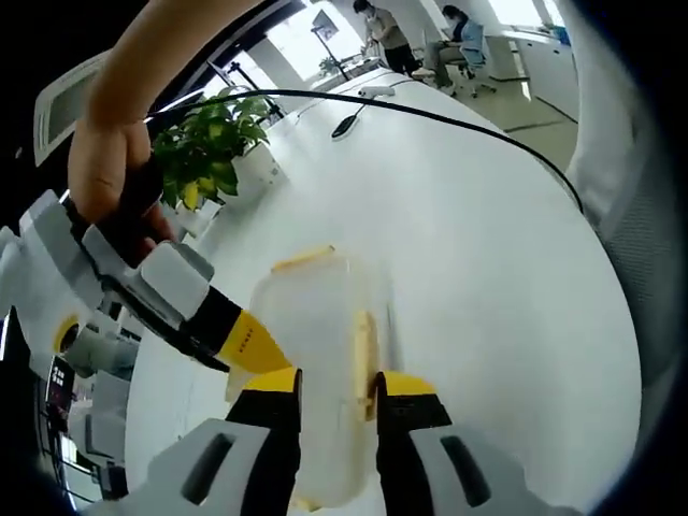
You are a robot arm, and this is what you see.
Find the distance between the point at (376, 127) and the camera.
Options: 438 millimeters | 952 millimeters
438 millimeters
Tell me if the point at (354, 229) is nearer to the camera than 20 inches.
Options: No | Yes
Yes
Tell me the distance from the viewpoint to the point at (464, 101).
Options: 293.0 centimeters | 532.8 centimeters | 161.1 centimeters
161.1 centimeters
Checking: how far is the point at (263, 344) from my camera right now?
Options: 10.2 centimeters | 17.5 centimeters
10.2 centimeters
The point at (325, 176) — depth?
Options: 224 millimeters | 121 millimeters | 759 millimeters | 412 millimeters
412 millimeters
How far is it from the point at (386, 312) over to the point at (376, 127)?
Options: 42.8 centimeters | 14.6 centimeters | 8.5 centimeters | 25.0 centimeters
42.8 centimeters
